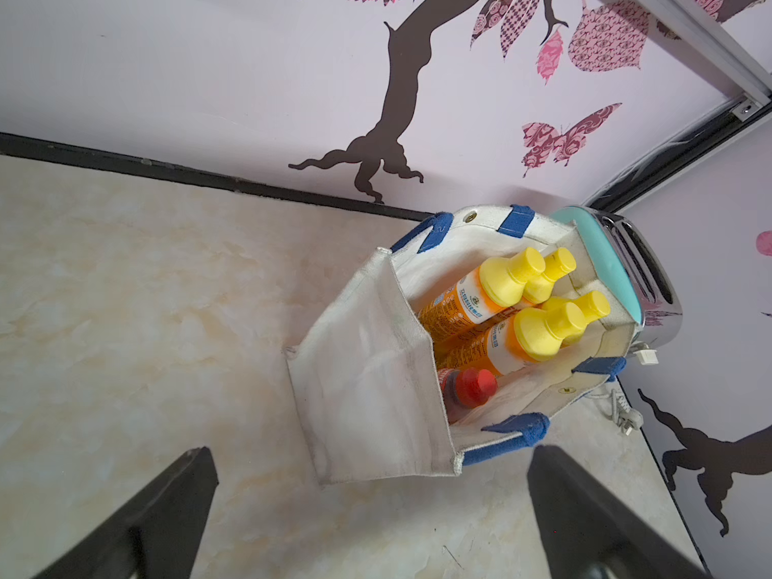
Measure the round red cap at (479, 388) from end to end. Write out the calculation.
Actual size ≈ 3.4 cm
Edge pixels: (455, 388), (497, 388)
Size in the image = 497 - 455 = 42 px
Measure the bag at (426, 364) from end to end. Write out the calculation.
Actual size ≈ 38.0 cm
Edge pixels: (306, 438), (592, 263)
Size in the image = √((592 - 306)² + (438 - 263)²) = 335 px
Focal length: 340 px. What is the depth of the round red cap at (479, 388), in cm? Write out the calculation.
Distance from the camera = focal length · actual size / size in the image = 340 · 3.4 / 42 = 27.5 cm
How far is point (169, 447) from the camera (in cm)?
33.7
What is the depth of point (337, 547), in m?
0.364
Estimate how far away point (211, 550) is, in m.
0.316
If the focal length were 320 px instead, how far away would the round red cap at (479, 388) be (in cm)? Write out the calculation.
Distance from the camera = focal length · actual size / size in the image = 320 · 3.4 / 42 = 25.9 cm
